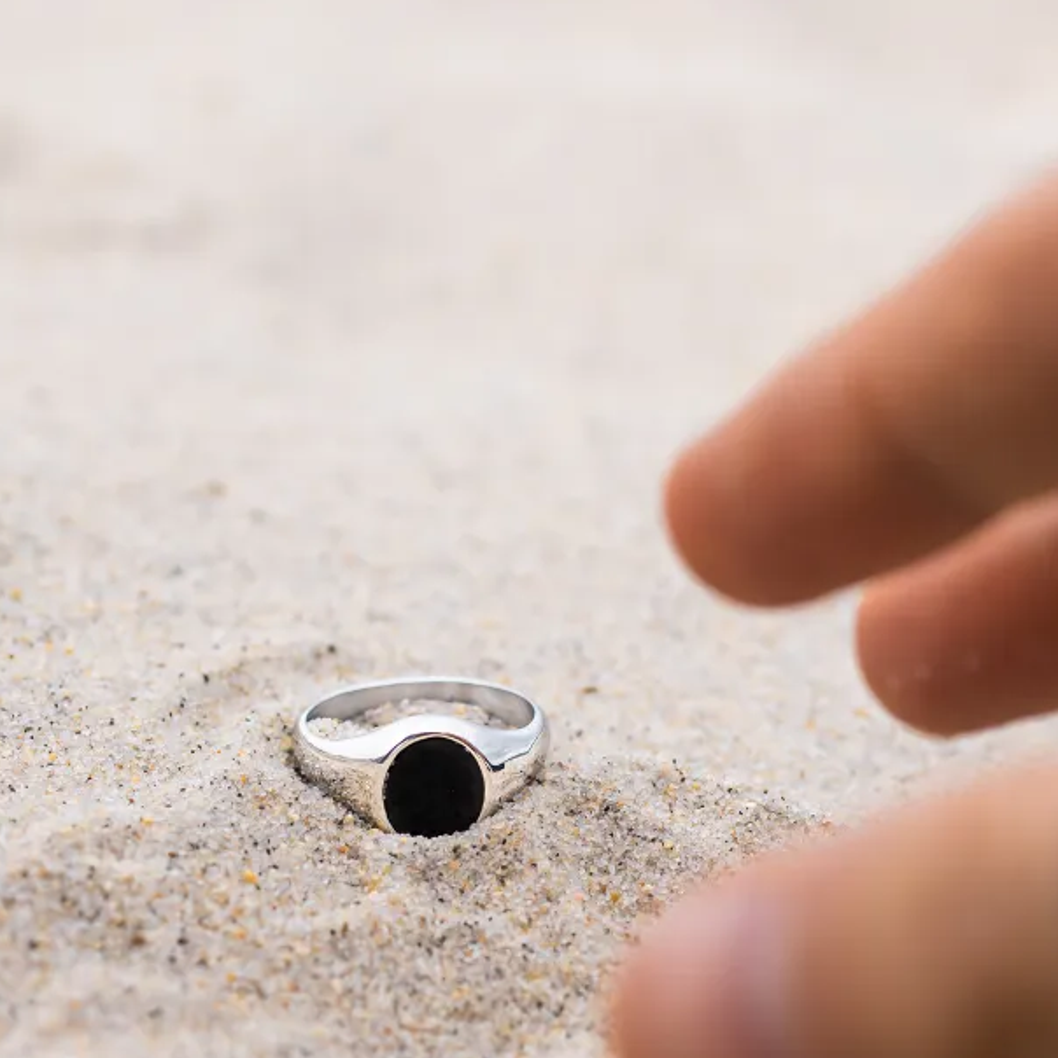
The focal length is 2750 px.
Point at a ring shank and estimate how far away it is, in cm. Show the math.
Position in the image: (426, 691)
Endpoints: (316, 701), (536, 708)
Apparent size = √((536 - 316)² + (708 - 701)²) = 220 px
Actual size ≈ 2.0 cm
Depth = focal length · actual size / apparent size = 2750 · 2.0 / 220 = 25.0 cm
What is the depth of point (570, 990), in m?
0.22
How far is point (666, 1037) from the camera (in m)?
0.16
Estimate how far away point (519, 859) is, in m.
0.23
